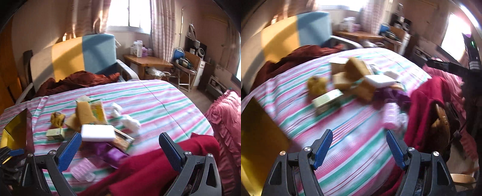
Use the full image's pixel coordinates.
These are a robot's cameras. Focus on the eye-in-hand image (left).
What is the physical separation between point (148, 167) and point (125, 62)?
136.6cm

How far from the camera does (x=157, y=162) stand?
14.8 cm

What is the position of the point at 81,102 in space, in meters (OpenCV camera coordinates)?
(-0.132, -0.009, 0.300)

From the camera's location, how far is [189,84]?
4.905 ft

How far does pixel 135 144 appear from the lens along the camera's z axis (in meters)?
0.28

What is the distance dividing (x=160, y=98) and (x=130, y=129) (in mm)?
270

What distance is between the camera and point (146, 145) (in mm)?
273

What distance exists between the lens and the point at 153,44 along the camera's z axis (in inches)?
46.29

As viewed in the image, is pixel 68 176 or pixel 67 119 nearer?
pixel 68 176

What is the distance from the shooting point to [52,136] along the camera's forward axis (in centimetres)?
25.6

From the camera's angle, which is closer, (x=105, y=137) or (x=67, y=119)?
(x=105, y=137)

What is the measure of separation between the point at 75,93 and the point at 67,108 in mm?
128

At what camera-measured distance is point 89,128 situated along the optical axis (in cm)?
26.1

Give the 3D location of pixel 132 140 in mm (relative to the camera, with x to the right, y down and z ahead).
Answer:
(39, 106, 264)

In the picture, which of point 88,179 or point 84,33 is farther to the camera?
point 84,33

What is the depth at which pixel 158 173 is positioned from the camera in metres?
0.12

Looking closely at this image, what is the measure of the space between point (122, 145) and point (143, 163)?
9.5 cm
